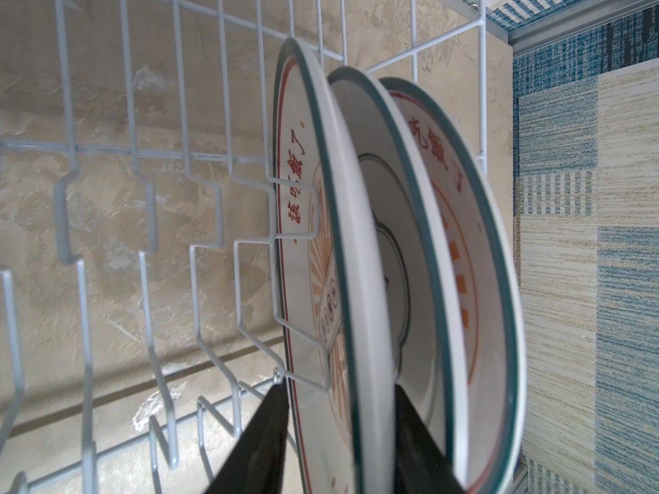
1. checking depth order, point (x=291, y=161) or point (x=550, y=136) nearer the camera?
Point (x=291, y=161).
2. From this vantage point, how far off is point (x=76, y=175)?
16.6cm.
3. Quick one: depth of point (x=117, y=156)?
17.6cm.
